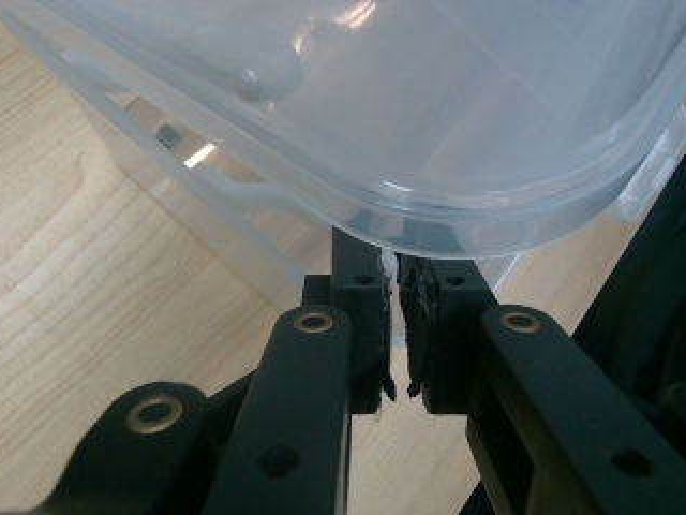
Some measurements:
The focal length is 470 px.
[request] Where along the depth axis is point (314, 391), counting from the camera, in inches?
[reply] Looks like 2.4 inches.
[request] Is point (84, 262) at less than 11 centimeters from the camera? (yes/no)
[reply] no
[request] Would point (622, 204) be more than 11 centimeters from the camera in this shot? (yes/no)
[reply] yes
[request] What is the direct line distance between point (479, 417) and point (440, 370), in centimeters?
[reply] I get 1.1 centimeters.
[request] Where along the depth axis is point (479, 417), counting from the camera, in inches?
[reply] Depth: 3.1 inches.
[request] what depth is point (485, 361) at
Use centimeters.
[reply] Estimated at 7.4 centimeters.
